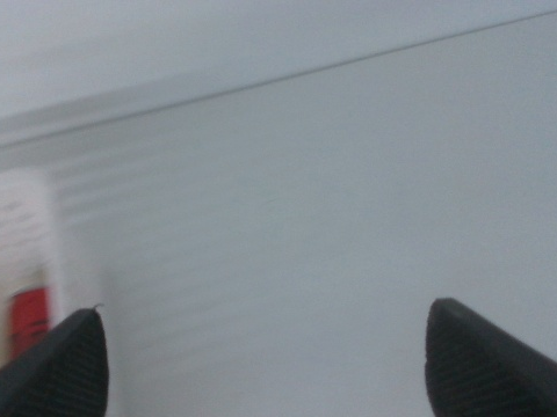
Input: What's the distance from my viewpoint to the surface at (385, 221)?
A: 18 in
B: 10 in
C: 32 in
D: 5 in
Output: A
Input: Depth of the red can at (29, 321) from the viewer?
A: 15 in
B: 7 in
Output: A
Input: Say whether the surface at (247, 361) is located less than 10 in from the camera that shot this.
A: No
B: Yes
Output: A
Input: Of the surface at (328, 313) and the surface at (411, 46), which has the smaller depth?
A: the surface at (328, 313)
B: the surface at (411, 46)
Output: A
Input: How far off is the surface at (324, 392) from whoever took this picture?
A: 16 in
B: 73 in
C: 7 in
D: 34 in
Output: A
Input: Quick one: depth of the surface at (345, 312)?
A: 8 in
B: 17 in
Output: B
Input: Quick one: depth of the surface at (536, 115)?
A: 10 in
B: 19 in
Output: B
